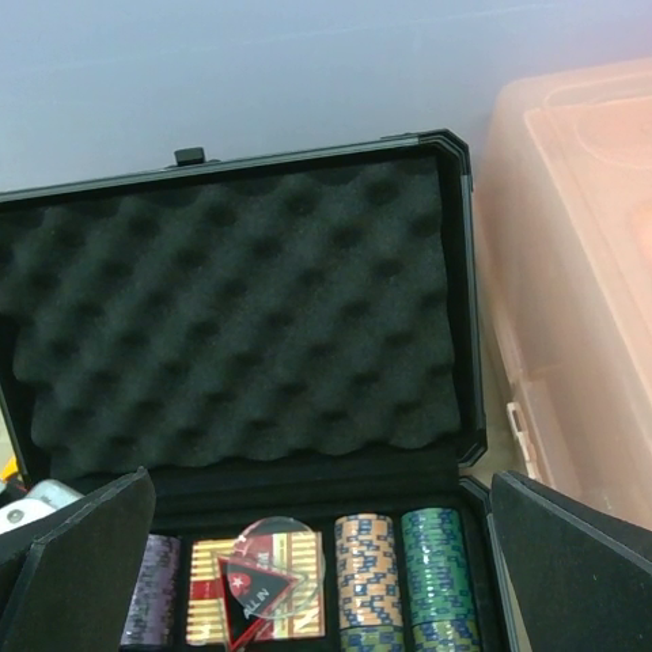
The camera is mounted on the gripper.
Looking at the image, how far left or right of the fingertips is the lid at x=222, y=306? Tell me briefly.
65 millimetres left.
what is distance of the black case at x=390, y=476 to the camera
Tell me briefly.
Around 397 millimetres.
How far do I need to slide sideways to line up with the black case at x=390, y=476? Tell me briefly.
44 millimetres right, approximately.
